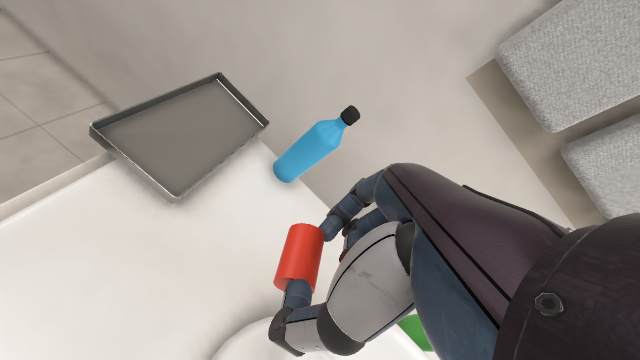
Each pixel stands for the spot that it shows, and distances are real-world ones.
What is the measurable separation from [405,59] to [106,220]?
0.715m

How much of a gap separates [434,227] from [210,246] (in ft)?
1.310

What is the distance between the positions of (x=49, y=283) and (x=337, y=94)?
28.91 inches

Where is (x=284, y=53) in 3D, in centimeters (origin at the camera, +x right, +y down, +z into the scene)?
(-10.9, -38.7, 78.8)

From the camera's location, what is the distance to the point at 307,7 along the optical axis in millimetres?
694

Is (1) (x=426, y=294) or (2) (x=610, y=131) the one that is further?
(2) (x=610, y=131)

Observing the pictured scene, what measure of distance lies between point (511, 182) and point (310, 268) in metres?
0.861

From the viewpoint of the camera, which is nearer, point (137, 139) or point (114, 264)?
point (114, 264)

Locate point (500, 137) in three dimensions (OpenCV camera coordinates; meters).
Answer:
(0.497, -0.117, 0.710)

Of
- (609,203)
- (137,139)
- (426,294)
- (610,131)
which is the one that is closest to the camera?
(426,294)

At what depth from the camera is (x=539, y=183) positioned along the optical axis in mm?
743

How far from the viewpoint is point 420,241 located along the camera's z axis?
6.6 cm

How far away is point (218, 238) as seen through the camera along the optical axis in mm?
413

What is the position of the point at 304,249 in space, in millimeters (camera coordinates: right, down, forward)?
(-8, 37, 136)

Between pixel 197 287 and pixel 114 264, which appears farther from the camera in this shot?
pixel 197 287

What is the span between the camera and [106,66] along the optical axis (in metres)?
1.090

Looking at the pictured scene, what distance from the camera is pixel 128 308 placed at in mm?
307

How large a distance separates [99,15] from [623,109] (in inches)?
63.42

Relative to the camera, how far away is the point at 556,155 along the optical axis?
0.687 meters

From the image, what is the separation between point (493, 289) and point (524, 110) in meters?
0.802

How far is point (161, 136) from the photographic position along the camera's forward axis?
0.425 m

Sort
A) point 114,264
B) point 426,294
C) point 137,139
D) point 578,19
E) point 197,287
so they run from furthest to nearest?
point 578,19 > point 137,139 > point 197,287 > point 114,264 > point 426,294

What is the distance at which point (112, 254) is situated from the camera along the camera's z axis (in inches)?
12.58
